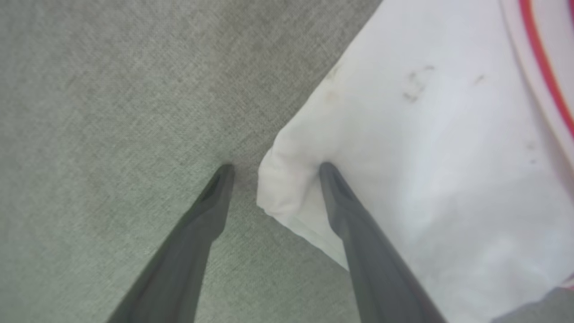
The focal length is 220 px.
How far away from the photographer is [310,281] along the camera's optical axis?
10.6cm

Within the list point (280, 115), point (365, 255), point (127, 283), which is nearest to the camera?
point (365, 255)

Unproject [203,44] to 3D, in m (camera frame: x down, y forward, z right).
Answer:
(-0.041, 0.080, -0.030)

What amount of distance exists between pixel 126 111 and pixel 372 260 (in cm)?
10.6

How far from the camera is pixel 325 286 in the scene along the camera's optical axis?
10.6 cm

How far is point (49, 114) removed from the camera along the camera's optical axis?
3.63 inches

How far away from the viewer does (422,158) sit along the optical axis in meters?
0.086

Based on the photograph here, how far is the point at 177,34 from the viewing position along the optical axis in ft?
0.262

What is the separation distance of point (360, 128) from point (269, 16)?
5.2 centimetres

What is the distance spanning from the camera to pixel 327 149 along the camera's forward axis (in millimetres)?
87

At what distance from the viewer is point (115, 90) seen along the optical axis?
0.087 metres

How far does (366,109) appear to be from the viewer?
0.082 m

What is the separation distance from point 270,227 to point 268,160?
0.103 ft

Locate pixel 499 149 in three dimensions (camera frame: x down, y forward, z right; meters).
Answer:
(-0.002, 0.084, 0.085)

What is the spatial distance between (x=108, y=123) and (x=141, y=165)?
0.022 m

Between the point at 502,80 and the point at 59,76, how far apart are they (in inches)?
6.96

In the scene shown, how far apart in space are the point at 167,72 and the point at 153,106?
0.015 m

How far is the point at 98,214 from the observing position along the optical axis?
0.103 m

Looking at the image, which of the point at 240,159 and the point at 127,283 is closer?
the point at 240,159

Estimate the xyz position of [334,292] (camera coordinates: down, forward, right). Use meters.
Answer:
(0.069, 0.107, 0.024)

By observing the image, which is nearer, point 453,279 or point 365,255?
point 365,255

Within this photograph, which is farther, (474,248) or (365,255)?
(474,248)

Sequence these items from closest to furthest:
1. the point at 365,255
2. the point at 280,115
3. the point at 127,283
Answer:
1. the point at 365,255
2. the point at 280,115
3. the point at 127,283
